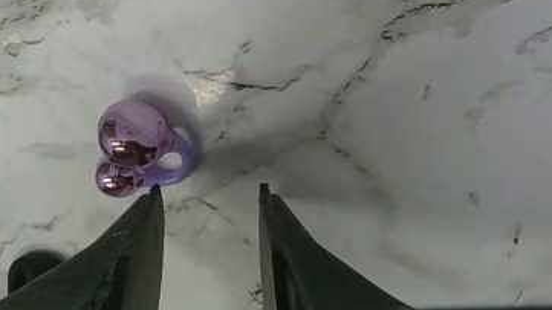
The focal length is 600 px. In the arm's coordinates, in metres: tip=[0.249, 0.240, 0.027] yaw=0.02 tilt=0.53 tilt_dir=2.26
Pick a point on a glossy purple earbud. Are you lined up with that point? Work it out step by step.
Glossy purple earbud: at (136, 135)
Spot straight below the gripper: (230, 182)
Offset right in the picture ≈ -0.021 m
Offset up in the picture ≈ 0.016 m
Picture right, in the arm's axes = (cos(yaw), sin(yaw)) = (cos(0.02), sin(0.02)) = (1.000, 0.020)
Picture up, in the arm's axes = (-sin(yaw), cos(yaw)) = (-0.020, 1.000)
Move = offset right × picture right + offset up × picture up = -0.021 × (1.000, 0.020) + 0.016 × (-0.020, 1.000) = (-0.021, 0.016) m
Target = tip + move = (0.249, 0.240) + (-0.021, 0.016) = (0.228, 0.256) m
Distance to move = √((-0.021)² + 0.016²) = 0.026 m
Lined up (within 0.02 m)? 0.026 ≥ 0.02, so no
